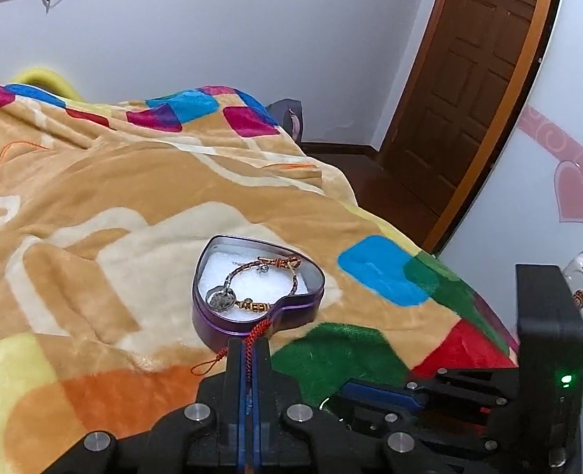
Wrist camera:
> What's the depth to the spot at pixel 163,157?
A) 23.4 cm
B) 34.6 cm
B
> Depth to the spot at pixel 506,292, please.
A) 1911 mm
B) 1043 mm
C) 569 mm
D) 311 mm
B
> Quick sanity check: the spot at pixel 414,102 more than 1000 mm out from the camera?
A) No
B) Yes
B
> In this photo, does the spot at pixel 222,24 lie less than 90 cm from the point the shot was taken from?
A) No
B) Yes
A
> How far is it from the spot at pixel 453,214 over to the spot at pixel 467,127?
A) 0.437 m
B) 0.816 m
B
